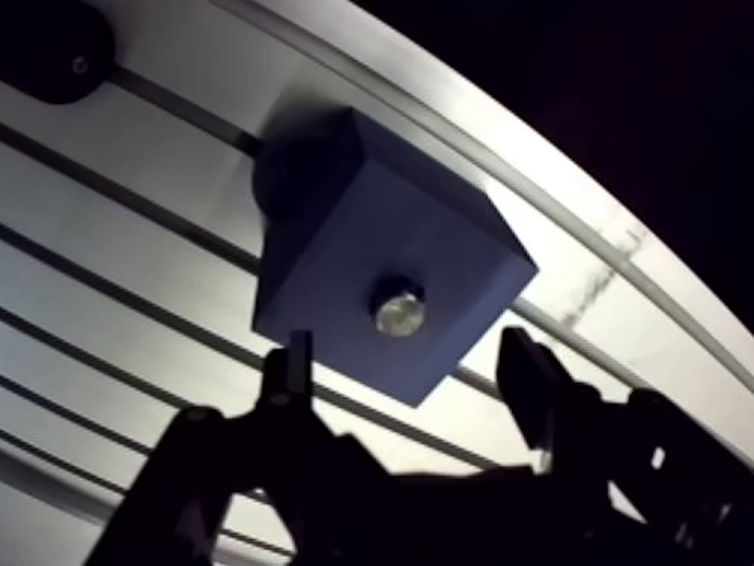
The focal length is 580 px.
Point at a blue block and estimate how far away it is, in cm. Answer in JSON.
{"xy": [378, 219], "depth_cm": 18.1}
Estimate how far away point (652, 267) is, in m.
0.268
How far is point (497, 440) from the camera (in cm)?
33.2
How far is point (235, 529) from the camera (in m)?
0.378
